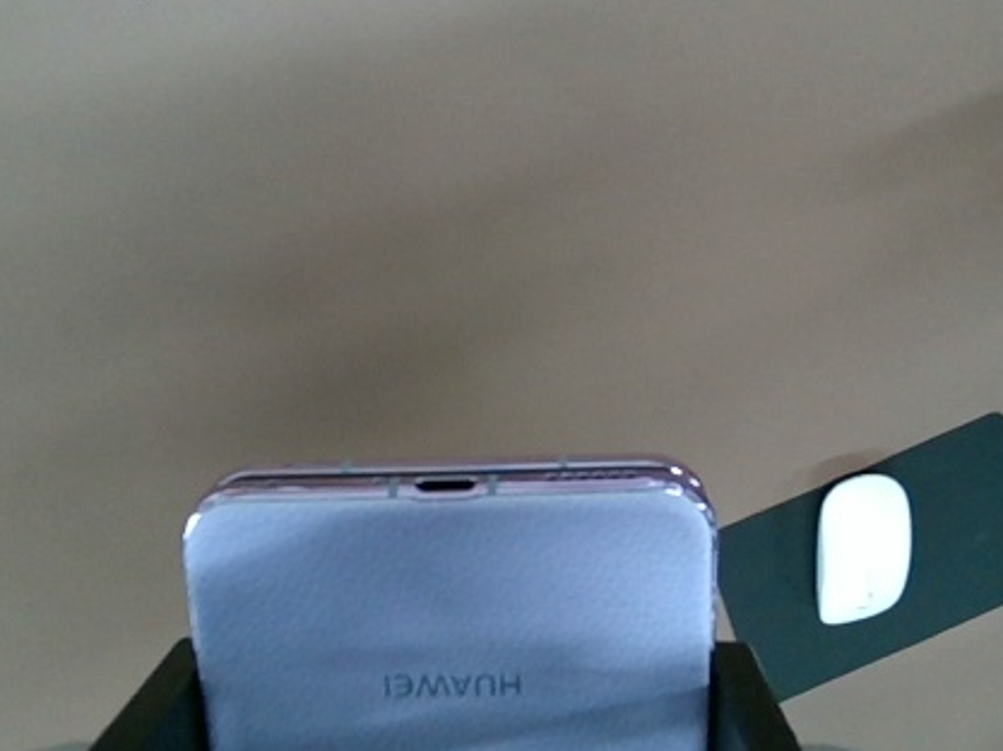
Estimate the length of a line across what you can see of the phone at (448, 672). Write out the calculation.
Physical size ≈ 7.2 cm
Edge pixels: (200, 672), (708, 672)
Size in the image = 708 - 200 = 508 px
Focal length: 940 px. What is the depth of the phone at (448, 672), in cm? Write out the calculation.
Depth = focal length · physical size / size in the image = 940 · 7.2 / 508 = 13.3 cm
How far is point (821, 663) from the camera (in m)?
0.629
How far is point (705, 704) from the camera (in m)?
0.136
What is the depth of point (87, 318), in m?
0.445
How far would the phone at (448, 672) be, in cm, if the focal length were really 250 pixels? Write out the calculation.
Depth = focal length · physical size / size in the image = 250 · 7.2 / 508 = 3.5 cm
